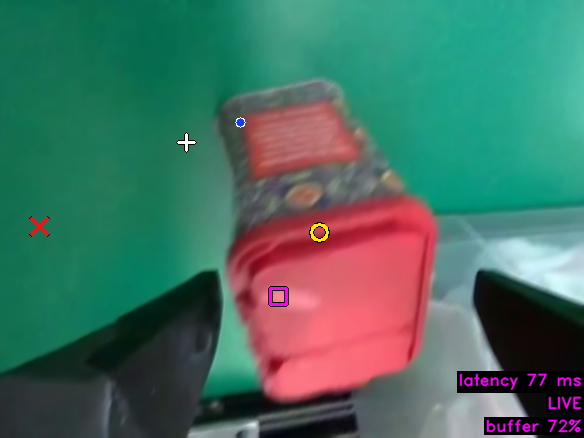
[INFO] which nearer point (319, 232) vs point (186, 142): Point (319, 232)
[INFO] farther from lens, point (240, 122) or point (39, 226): Point (39, 226)
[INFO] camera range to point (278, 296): 3.1 inches
